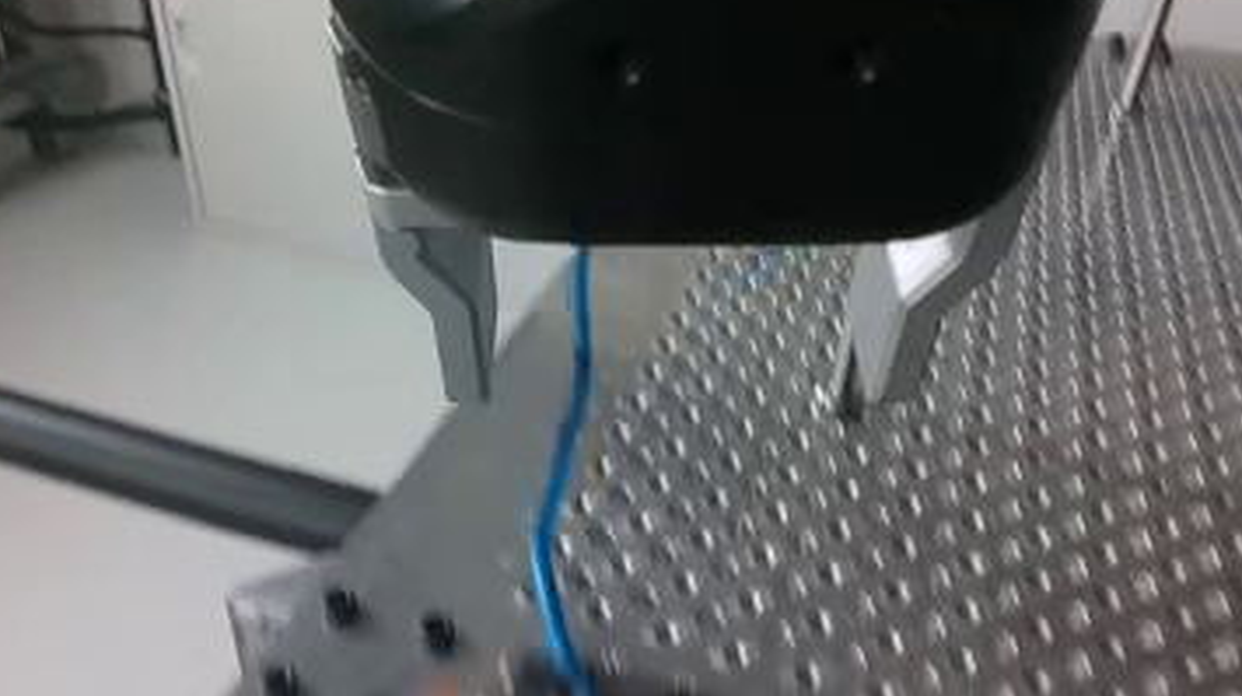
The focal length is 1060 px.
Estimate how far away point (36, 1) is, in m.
1.89
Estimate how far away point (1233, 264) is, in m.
0.49
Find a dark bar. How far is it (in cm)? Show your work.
Pixel: (246, 498)
Endpoints: (91, 488), (110, 421)
Span in the image = √((110 - 91)² + (488 - 421)²) = 70 px
Physical span ≈ 2.6 cm
Depth = focal length × physical span / span in the image = 1060 × 2.6 / 70 = 39.4 cm
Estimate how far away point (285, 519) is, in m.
0.38
